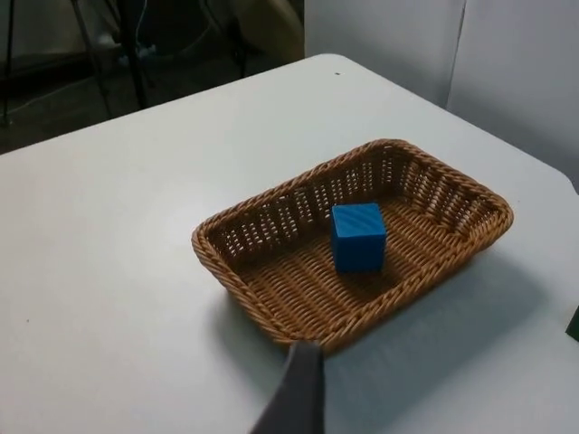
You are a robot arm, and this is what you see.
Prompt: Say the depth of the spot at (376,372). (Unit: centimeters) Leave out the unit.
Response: 50.1

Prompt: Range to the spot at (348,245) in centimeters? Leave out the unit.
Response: 55.2

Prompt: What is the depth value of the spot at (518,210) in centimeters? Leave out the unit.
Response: 67.9

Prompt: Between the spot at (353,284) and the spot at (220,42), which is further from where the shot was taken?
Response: spot at (220,42)

